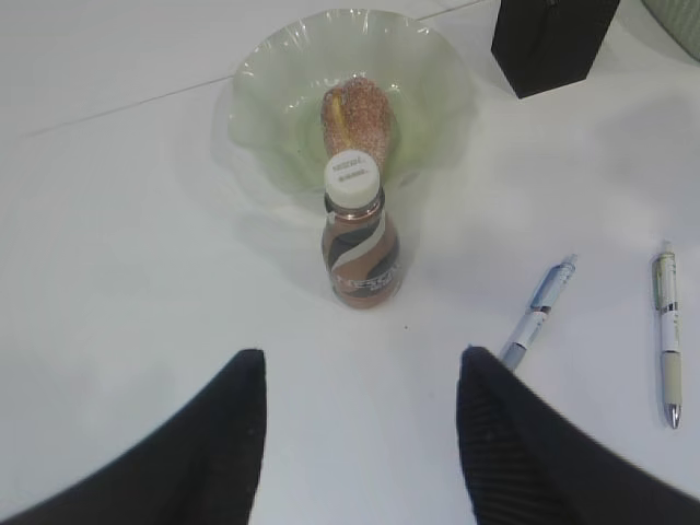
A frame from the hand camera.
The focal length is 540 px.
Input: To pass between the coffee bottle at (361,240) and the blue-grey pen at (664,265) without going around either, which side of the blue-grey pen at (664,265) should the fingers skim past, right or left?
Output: Left
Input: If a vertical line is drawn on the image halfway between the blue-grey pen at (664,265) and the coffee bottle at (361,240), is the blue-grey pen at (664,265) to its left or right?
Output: Right
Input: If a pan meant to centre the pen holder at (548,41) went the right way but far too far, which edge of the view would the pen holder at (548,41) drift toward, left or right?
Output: Left
